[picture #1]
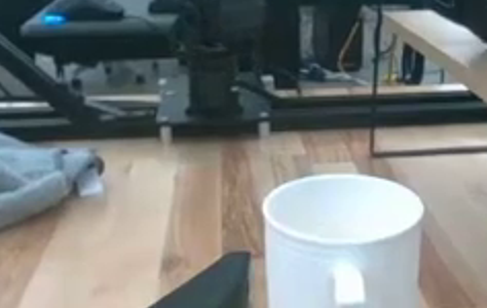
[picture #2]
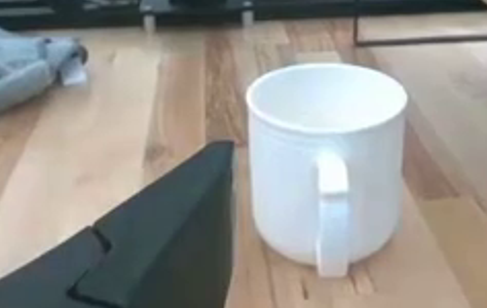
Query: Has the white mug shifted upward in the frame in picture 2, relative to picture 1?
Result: yes
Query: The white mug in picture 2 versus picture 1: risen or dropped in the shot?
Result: risen
